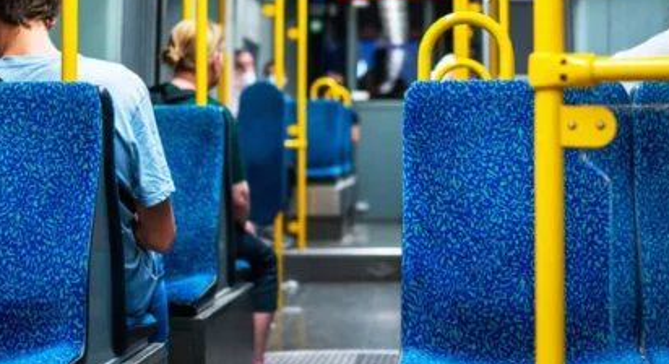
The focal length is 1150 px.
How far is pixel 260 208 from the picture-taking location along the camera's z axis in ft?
21.7

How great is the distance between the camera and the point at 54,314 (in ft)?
7.37

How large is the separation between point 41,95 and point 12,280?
366mm

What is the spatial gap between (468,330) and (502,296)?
93mm

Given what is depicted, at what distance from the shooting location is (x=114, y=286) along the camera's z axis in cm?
249

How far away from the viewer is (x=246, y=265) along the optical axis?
4.54 meters

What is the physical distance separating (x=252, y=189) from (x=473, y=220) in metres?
4.59

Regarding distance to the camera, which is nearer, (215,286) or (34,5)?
(34,5)

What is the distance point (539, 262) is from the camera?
155 cm

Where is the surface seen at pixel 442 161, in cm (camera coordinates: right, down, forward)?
(22, -4, 230)

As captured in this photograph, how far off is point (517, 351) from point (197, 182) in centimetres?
175

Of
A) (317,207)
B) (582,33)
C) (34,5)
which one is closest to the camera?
(582,33)

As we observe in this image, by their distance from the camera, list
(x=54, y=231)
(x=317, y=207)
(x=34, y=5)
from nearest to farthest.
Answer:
(x=54, y=231) < (x=34, y=5) < (x=317, y=207)

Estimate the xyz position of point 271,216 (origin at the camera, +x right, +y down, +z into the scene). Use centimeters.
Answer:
(-35, 20, 655)

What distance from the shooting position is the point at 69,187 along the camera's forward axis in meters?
2.28

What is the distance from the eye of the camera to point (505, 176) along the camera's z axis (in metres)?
2.29

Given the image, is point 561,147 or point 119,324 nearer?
point 561,147

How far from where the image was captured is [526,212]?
2.28m

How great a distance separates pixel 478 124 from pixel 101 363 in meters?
0.93

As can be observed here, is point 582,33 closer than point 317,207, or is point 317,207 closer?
point 582,33

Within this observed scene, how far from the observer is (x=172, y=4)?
8.62m

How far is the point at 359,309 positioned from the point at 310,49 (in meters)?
9.43

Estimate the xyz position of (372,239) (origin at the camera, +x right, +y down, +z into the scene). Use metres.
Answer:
(0.32, 0.49, 9.83)
